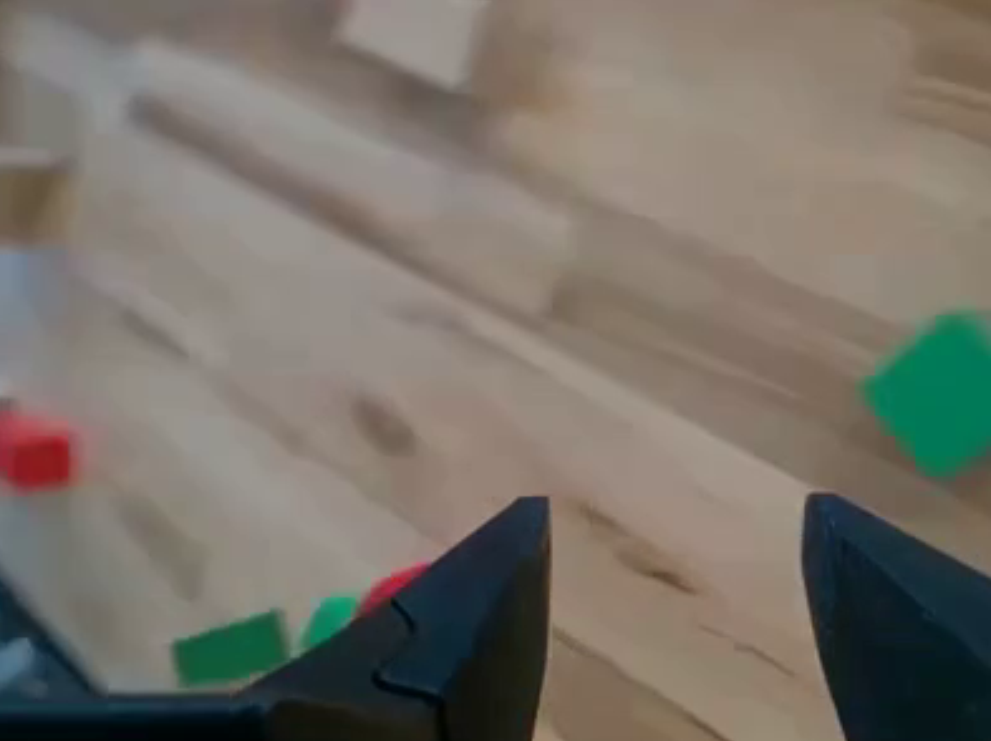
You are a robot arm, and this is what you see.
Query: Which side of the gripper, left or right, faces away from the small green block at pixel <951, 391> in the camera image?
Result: left
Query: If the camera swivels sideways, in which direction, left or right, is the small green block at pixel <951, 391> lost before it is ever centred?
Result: left
